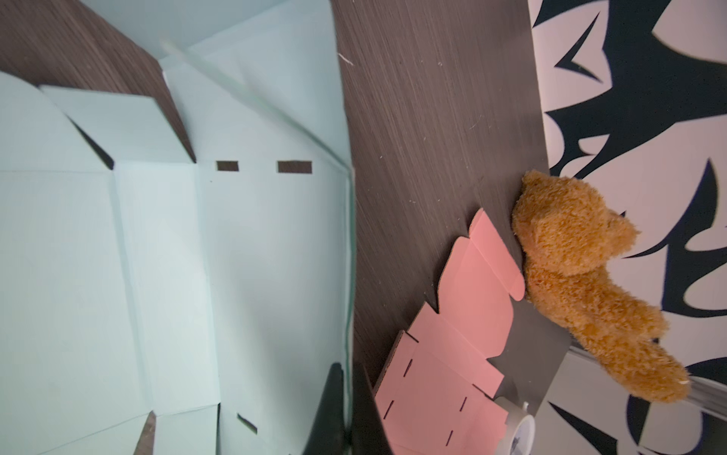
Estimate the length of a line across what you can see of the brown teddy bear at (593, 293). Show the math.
Real size ≈ 29.3 cm
Edges: (552, 176), (627, 390)
Size in the image = √((627 - 552)² + (390 - 176)²) = 227 px
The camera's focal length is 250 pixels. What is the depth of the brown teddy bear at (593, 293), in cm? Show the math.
Distance from the camera = focal length · real size / size in the image = 250 · 29.3 / 227 = 32.3 cm
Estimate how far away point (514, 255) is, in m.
0.395
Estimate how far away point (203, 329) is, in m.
0.167
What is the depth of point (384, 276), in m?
0.255
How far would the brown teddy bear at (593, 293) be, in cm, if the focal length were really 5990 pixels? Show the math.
Distance from the camera = focal length · real size / size in the image = 5990 · 29.3 / 227 = 773.2 cm
